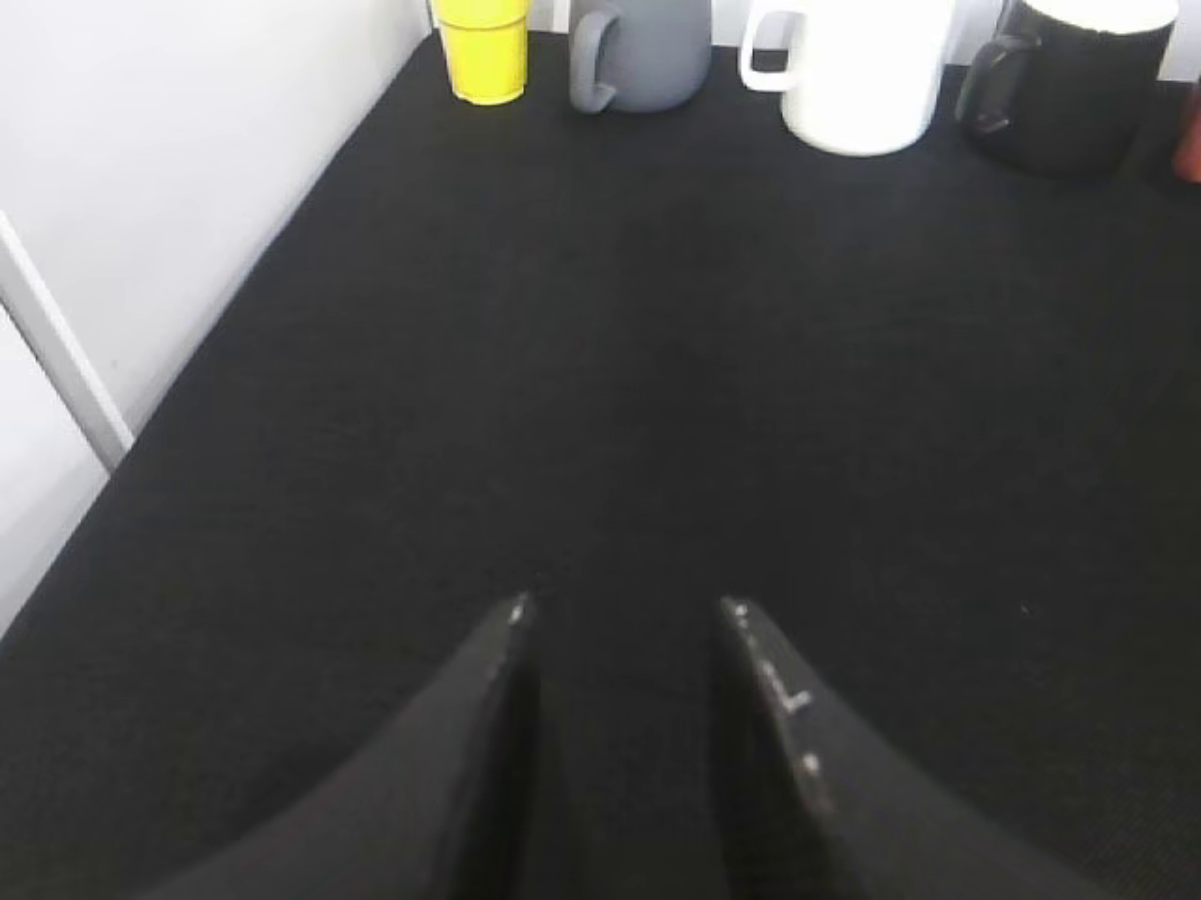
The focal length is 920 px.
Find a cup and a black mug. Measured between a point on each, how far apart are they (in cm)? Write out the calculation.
Cup: at (485, 38), depth ≈ 55.1 cm
Black mug: at (1057, 92), depth ≈ 47.5 cm
Gap across the image ≈ 30.7 cm
Depth gap = 55.1 - 47.5 = 7.6 cm
Total distance = √(gap across the image² + depth gap²) = √(30.7² + 7.6²) = 31.6 cm
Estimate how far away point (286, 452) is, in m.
0.38
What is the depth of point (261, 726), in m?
0.30
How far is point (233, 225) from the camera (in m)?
0.47
